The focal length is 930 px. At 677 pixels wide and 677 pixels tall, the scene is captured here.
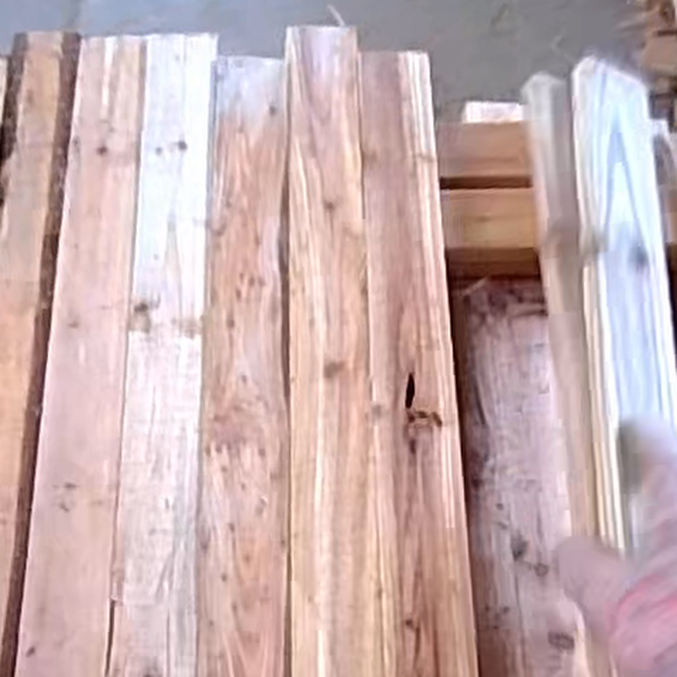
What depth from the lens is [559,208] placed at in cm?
55.5

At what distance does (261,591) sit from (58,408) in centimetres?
13.9

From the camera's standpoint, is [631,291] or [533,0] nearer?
[631,291]

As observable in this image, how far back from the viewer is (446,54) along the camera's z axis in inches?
112.65

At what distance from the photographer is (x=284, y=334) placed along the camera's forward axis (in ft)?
1.616

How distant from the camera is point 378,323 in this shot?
1.650 feet

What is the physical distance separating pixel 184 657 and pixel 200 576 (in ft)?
0.130

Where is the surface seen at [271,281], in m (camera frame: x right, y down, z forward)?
(-0.037, -0.029, 0.507)

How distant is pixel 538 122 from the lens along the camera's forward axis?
59.0 centimetres

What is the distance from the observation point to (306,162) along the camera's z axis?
55.1 cm

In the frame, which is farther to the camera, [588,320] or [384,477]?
[588,320]

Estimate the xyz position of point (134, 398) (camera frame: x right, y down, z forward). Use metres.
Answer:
(-0.103, 0.030, 0.463)

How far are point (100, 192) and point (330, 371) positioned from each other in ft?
0.550

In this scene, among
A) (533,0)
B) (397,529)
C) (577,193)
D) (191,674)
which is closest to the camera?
(191,674)

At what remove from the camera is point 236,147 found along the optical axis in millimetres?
550

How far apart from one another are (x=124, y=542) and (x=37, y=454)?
0.064m

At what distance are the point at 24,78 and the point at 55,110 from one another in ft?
0.105

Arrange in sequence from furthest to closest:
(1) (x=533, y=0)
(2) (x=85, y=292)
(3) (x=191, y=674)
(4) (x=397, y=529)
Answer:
1. (1) (x=533, y=0)
2. (2) (x=85, y=292)
3. (4) (x=397, y=529)
4. (3) (x=191, y=674)

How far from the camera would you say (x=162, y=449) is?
1.477 ft

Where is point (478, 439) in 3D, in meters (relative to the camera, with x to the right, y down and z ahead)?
(0.076, 0.058, 0.544)

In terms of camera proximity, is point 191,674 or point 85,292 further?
point 85,292

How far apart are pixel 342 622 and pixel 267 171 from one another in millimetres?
258

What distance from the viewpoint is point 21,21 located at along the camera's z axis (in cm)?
264.4
